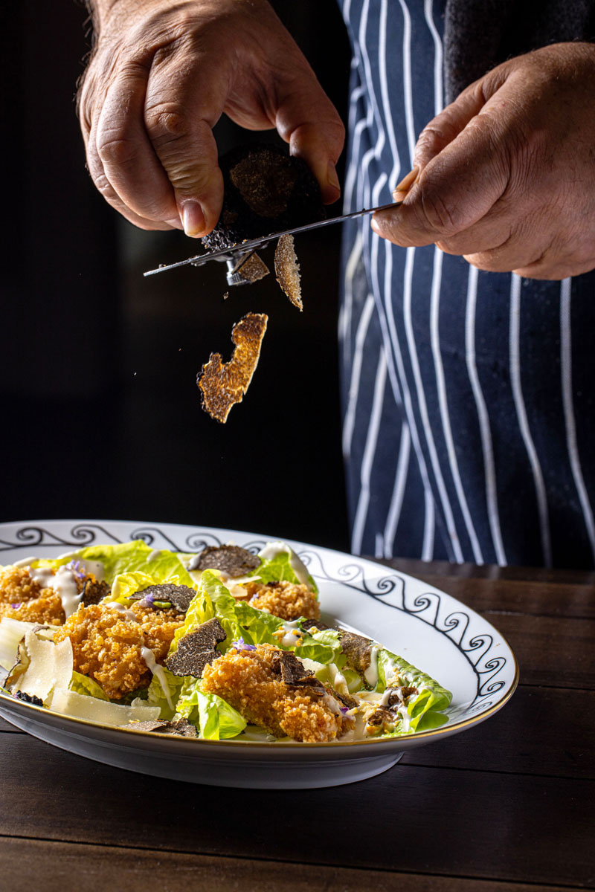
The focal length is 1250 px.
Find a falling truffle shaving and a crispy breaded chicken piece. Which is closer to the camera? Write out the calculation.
Falling truffle shaving: pixel (233, 371), depth ≈ 63.1 cm
Crispy breaded chicken piece: pixel (274, 696), depth ≈ 54.6 cm
Depths: 54.6 < 63.1
Answer: crispy breaded chicken piece
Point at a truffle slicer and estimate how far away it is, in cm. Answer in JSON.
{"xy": [253, 244], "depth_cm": 59.3}
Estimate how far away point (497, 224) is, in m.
0.705
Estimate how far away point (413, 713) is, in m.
0.561
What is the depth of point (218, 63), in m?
0.617
